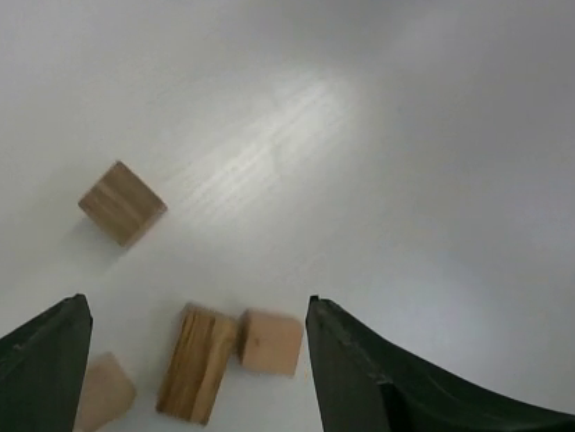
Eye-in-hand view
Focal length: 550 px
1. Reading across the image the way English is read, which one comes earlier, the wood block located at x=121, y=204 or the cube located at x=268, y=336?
the wood block
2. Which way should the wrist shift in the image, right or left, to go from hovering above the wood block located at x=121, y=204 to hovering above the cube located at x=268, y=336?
right
